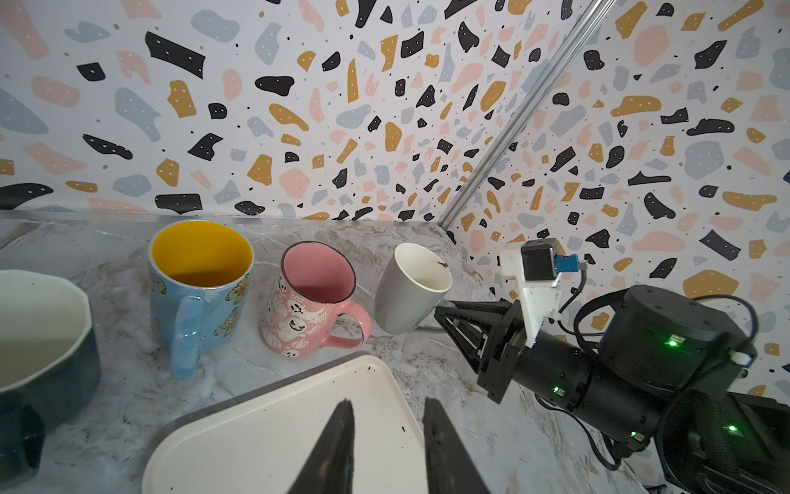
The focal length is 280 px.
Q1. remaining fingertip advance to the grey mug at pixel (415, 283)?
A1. ~8.1 in

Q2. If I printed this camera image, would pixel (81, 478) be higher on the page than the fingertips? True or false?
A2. false

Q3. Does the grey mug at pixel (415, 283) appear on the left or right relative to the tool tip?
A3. right

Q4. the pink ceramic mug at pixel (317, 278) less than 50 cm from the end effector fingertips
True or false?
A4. true

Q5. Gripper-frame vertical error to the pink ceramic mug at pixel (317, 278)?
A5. 3.7 in down

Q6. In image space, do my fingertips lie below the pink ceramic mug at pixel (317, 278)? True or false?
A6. true

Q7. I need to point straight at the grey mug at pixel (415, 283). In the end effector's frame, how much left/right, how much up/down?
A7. 1.3 in right, 3.0 in down

